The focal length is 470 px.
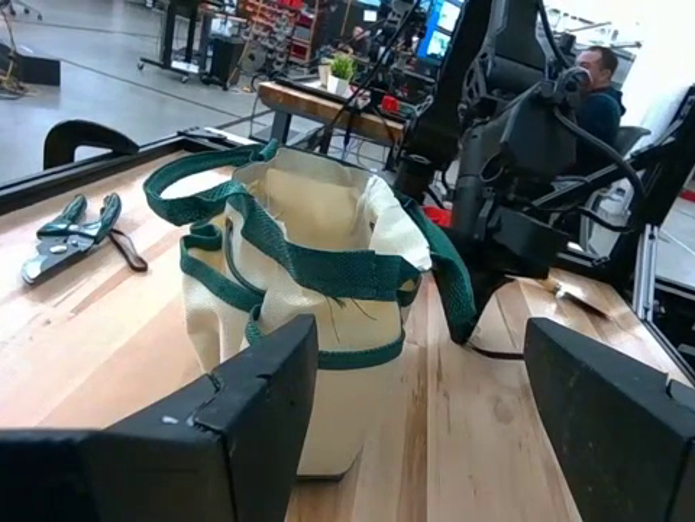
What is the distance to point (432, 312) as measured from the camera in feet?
1.486

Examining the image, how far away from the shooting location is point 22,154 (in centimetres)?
233.9

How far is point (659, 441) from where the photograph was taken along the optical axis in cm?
6.0

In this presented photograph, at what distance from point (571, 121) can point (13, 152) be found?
2.669 metres

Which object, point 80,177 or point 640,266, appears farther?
point 640,266

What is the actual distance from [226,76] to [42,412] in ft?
14.528

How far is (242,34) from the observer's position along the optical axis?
410.4 centimetres

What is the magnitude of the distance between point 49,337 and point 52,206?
0.192 m

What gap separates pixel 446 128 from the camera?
68.0cm

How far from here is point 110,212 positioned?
17.38 inches

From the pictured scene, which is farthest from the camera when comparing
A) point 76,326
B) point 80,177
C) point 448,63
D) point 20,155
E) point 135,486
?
point 20,155

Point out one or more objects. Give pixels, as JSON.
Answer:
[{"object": "person", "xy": [597, 87]}]

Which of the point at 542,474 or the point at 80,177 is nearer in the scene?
the point at 542,474

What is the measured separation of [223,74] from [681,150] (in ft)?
13.772

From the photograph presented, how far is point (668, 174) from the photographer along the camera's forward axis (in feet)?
2.161

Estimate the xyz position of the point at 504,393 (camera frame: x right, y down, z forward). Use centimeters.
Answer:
(12.7, 10.7, 36.8)

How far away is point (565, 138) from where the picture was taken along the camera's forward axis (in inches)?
14.12

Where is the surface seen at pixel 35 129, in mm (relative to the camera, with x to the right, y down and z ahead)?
(-1669, -703, 2636)
